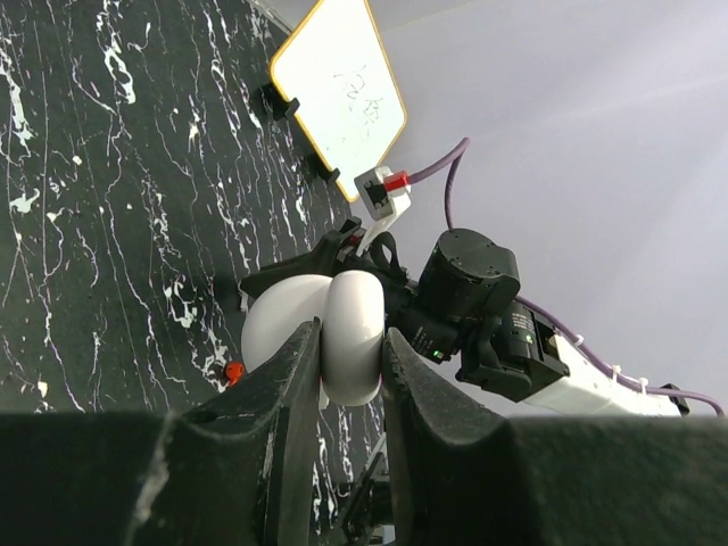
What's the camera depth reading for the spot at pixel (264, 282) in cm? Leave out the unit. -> 42.5
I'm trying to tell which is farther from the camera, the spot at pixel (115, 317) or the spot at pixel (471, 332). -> spot at pixel (471, 332)
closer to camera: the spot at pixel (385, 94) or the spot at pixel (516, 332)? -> spot at pixel (516, 332)
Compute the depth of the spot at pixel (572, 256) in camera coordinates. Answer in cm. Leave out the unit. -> 79.9
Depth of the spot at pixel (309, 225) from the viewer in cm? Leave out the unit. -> 67.3
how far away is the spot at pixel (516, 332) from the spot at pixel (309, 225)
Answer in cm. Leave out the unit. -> 37.6
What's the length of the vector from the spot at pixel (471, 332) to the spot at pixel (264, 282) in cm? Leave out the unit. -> 19.6
